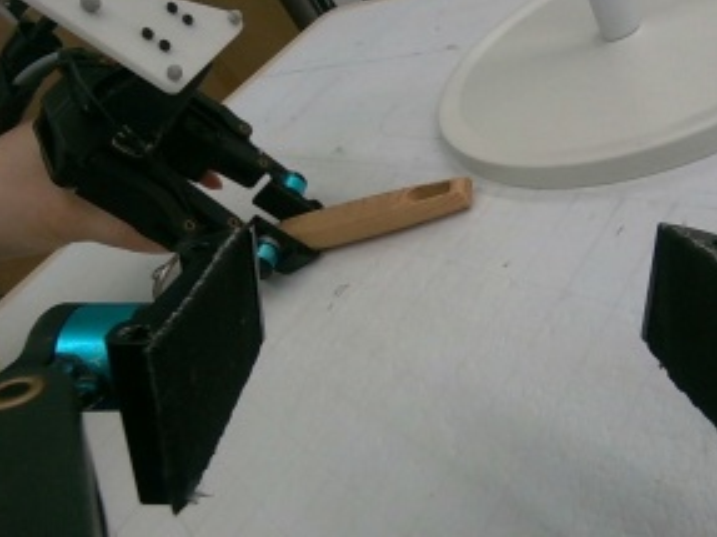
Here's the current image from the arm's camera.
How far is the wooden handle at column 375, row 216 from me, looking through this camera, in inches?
10.3 inches
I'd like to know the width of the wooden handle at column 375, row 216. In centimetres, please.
1.9 centimetres
